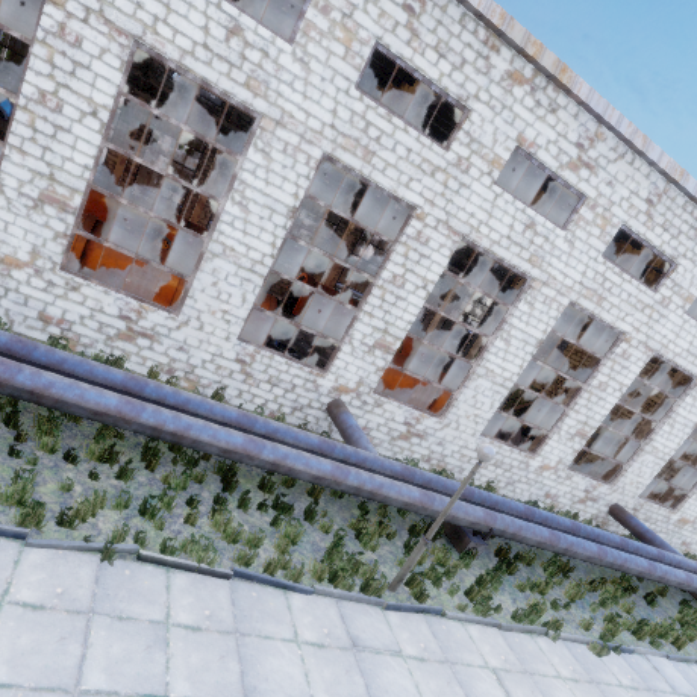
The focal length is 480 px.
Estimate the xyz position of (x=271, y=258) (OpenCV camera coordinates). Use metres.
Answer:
(-2.00, -2.24, 12.40)

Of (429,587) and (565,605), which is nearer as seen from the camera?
(429,587)

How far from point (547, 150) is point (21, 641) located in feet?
49.6

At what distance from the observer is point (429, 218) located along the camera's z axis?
44.0 feet

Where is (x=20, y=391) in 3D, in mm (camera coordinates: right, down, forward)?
(-5302, 706, 7324)

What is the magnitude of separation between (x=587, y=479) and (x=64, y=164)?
20.0 metres

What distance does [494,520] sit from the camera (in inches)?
473

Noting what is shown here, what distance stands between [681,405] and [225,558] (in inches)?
733

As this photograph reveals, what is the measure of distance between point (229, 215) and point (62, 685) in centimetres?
976

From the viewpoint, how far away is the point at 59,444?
25.6 feet

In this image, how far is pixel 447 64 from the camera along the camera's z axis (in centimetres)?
1218

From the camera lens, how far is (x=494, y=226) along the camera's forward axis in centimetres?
1411

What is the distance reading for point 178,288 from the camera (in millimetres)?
14638

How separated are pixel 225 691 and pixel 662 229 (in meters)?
17.0

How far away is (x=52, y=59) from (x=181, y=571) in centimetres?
1007

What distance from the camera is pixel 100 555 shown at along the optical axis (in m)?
6.44

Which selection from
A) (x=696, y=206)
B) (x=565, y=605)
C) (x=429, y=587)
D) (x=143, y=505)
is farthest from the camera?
(x=696, y=206)

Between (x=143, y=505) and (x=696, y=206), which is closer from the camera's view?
(x=143, y=505)

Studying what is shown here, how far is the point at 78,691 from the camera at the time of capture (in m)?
4.68

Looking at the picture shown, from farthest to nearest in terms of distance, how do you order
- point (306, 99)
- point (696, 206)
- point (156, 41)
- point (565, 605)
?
1. point (696, 206)
2. point (565, 605)
3. point (306, 99)
4. point (156, 41)

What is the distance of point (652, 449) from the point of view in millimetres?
19837

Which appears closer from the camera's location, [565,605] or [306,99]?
[306,99]

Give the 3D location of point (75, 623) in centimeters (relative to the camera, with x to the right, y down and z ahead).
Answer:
(-332, 334, 534)
